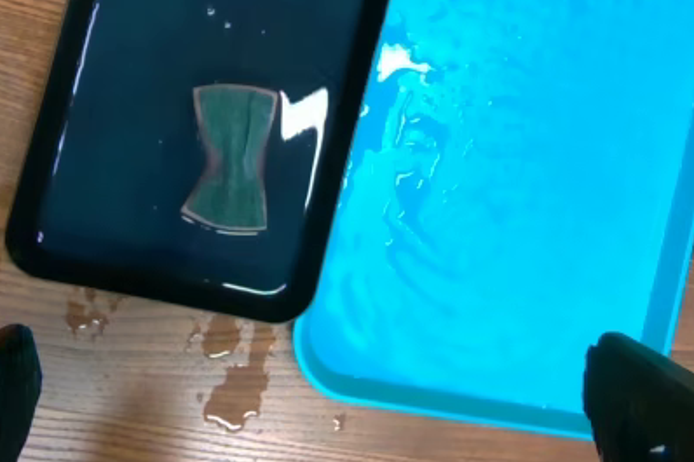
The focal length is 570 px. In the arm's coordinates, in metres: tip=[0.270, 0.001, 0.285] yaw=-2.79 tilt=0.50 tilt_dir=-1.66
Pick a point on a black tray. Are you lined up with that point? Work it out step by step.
Black tray: at (178, 187)
Spot straight below the gripper: (215, 205)
Offset right in the picture ≈ -0.023 m
Offset up in the picture ≈ 0.010 m
Picture right, in the arm's axes = (cos(yaw), sin(yaw)) = (cos(-2.79), sin(-2.79)) = (-0.939, -0.344)
Picture up, in the arm's axes = (-sin(yaw), cos(yaw)) = (0.344, -0.939)
Move = offset right × picture right + offset up × picture up = -0.023 × (-0.939, -0.344) + 0.010 × (0.344, -0.939) = (0.025, -0.001) m
Target = tip + move = (0.270, 0.001) + (0.025, -0.001) = (0.295, 0.000) m
Length of the move = √(0.025² + (-0.001)²) = 0.025 m
Lined up (within 0.02 m)? 0.025 ≥ 0.02, so no
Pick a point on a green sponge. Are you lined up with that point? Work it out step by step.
Green sponge: at (236, 108)
Spot straight below the gripper: (215, 205)
Offset right in the picture ≈ 0.013 m
Offset up in the picture ≈ 0.060 m
Picture right, in the arm's axes = (cos(yaw), sin(yaw)) = (cos(-2.79), sin(-2.79)) = (-0.939, -0.344)
Picture up, in the arm's axes = (-sin(yaw), cos(yaw)) = (0.344, -0.939)
Move = offset right × picture right + offset up × picture up = 0.013 × (-0.939, -0.344) + 0.060 × (0.344, -0.939) = (0.008, -0.061) m
Target = tip + move = (0.270, 0.001) + (0.008, -0.061) = (0.278, -0.060) m
Length of the move = √(0.008² + (-0.061)²) = 0.062 m
Lined up (within 0.02 m)? 0.062 ≥ 0.02, so no
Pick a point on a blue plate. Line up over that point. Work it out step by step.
Blue plate: at (550, 84)
Spot straight below the gripper: (215, 205)
Offset right in the picture ≈ 0.252 m
Offset up in the picture ≈ 0.086 m
Picture right, in the arm's axes = (cos(yaw), sin(yaw)) = (cos(-2.79), sin(-2.79)) = (-0.939, -0.344)
Picture up, in the arm's axes = (-sin(yaw), cos(yaw)) = (0.344, -0.939)
Move = offset right × picture right + offset up × picture up = 0.252 × (-0.939, -0.344) + 0.086 × (0.344, -0.939) = (-0.207, -0.167) m
Target = tip + move = (0.270, 0.001) + (-0.207, -0.167) = (0.063, -0.166) m
Length of the move = √((-0.207)² + (-0.167)²) = 0.266 m
Lined up already (within 0.02 m)? 0.266 ≥ 0.02, so no
